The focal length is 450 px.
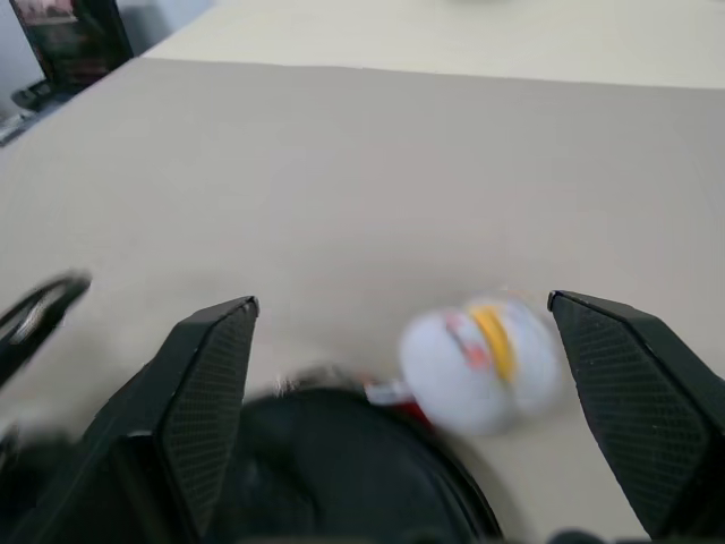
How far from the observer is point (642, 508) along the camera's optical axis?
0.07 meters

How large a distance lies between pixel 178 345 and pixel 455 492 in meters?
0.14

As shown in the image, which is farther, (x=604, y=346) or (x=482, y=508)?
(x=482, y=508)

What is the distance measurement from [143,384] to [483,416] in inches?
5.94

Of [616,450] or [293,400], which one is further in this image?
[293,400]

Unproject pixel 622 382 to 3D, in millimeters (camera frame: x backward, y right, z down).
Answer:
(-77, 46, 19)

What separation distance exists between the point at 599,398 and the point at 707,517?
0.03 m

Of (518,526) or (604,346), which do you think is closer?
(604,346)

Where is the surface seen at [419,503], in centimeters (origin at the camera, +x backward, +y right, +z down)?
(-17.6, 2.5, 9.1)

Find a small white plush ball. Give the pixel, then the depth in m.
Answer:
(482, 363), 0.186 m

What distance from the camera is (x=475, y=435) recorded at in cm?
20.4

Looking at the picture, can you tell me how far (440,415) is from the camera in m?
0.19

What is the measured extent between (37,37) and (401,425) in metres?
1.21

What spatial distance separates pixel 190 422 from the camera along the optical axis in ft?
0.22

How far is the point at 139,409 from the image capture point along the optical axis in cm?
6.2

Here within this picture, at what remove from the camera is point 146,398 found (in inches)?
2.50

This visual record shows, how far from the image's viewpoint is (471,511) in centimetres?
16.9

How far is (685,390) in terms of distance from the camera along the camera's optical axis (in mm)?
64
